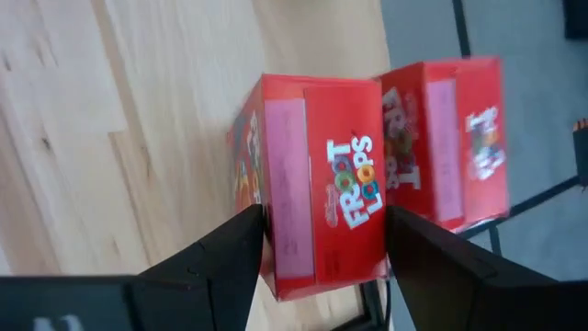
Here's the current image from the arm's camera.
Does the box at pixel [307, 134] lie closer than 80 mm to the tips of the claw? Yes
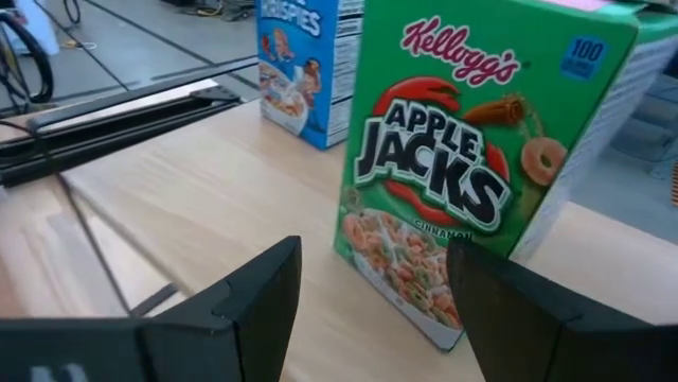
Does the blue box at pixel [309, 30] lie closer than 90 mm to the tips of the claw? No
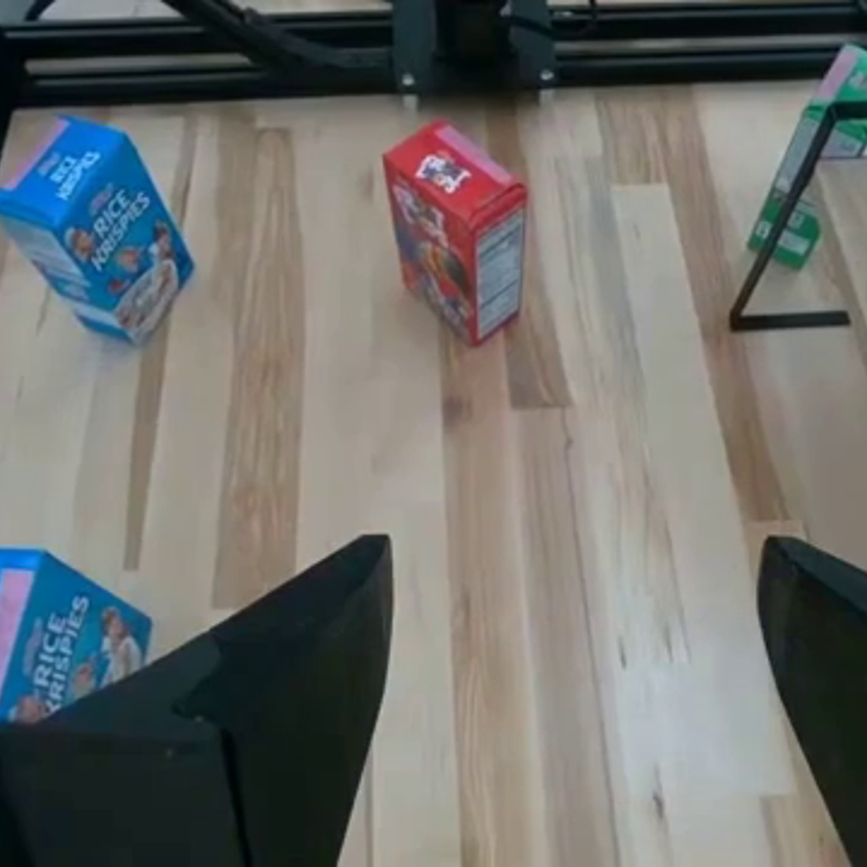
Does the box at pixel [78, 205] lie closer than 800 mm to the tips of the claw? Yes
